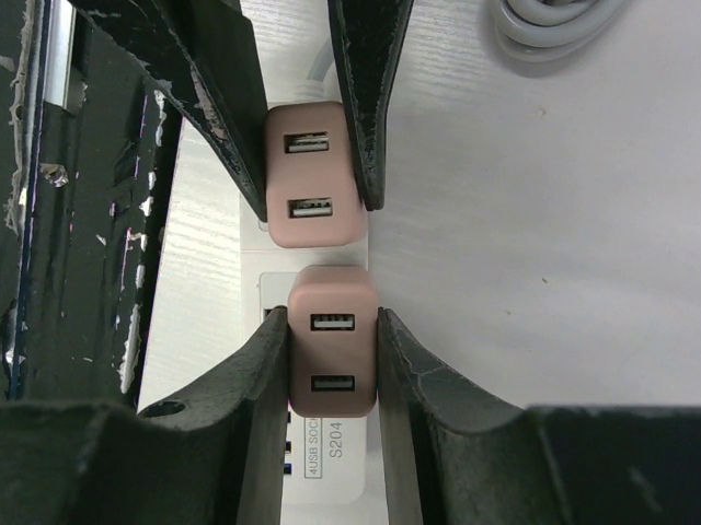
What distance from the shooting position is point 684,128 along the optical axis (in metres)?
0.191

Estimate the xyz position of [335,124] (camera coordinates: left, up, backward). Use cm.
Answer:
(0.4, 3.8, -12.9)

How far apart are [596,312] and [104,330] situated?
229 mm

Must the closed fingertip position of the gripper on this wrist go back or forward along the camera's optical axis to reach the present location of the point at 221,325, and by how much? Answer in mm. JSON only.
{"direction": "forward", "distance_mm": 75}

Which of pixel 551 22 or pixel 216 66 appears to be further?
pixel 551 22

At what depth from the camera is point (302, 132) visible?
0.129m

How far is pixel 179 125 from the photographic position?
212 mm

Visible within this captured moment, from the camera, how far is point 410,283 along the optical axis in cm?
21.2

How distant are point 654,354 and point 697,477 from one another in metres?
0.208

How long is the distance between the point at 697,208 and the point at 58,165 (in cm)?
28.1

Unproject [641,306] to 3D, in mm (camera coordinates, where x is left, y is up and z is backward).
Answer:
(-124, -19, -204)

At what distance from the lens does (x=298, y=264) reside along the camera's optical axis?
0.582 ft

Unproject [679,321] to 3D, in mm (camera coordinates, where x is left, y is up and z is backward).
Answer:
(-140, -25, -204)

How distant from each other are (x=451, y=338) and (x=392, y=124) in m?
0.098

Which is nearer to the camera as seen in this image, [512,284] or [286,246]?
[286,246]

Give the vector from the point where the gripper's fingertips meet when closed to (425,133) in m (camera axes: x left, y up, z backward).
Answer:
(-0.037, 0.072, -0.052)

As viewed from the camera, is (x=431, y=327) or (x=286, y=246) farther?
(x=431, y=327)

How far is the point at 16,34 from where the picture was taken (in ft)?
0.682

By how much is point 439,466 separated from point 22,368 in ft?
0.853

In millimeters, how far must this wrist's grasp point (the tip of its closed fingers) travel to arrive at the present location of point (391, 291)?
69

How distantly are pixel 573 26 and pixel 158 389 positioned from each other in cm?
24.6

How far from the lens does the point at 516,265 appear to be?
207 millimetres

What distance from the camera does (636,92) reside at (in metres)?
0.191

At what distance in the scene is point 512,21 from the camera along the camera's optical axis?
0.188 metres

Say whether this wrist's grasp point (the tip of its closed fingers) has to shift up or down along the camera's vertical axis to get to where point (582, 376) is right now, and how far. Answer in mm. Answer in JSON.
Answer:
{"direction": "down", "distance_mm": 33}

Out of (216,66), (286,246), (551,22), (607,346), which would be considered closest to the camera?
(216,66)

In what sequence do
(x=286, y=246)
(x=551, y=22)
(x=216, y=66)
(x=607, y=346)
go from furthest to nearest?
(x=607, y=346) → (x=551, y=22) → (x=286, y=246) → (x=216, y=66)
